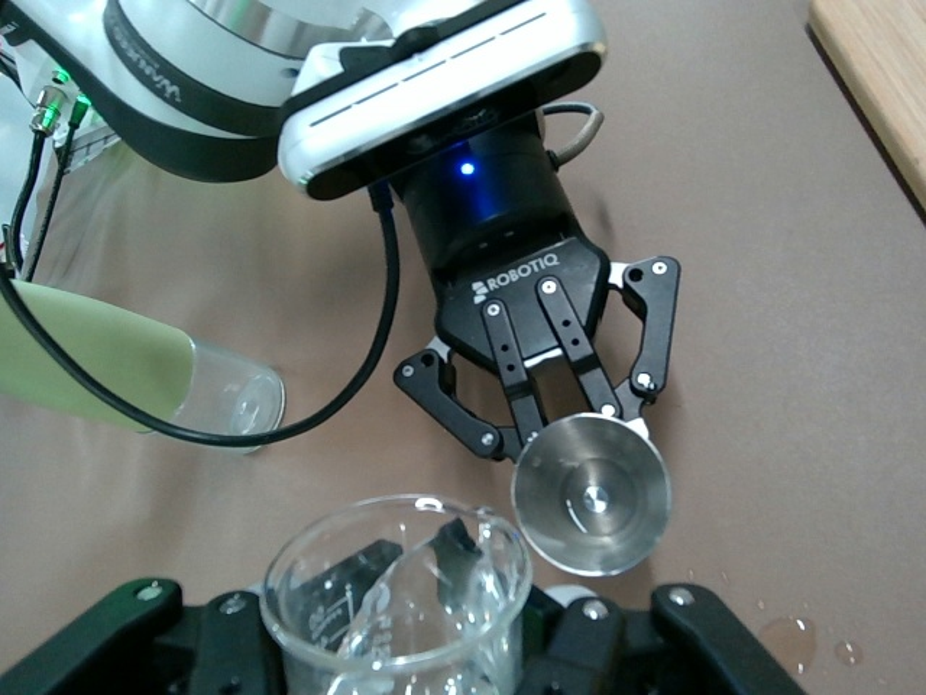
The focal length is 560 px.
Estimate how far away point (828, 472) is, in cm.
25.5
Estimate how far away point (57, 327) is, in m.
0.299
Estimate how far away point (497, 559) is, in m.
0.129
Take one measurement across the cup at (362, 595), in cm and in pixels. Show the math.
Actual size ≈ 5.1 cm
Opposite edges: (262, 595), (527, 595)
Size in the image = 527 - 262 = 265 px
